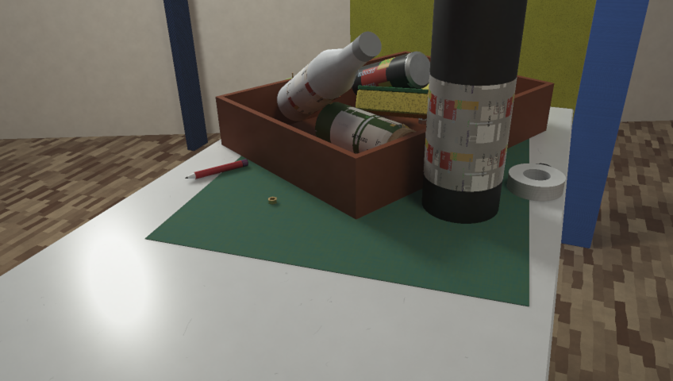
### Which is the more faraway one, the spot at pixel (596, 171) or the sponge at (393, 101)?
The spot at pixel (596, 171).

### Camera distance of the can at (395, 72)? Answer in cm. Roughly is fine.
76cm.

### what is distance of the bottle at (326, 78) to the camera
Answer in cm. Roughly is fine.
67cm.

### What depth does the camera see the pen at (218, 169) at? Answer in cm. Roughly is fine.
71cm.

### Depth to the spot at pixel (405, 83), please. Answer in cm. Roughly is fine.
76cm.

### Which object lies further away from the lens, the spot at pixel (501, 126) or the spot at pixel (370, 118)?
The spot at pixel (370, 118).

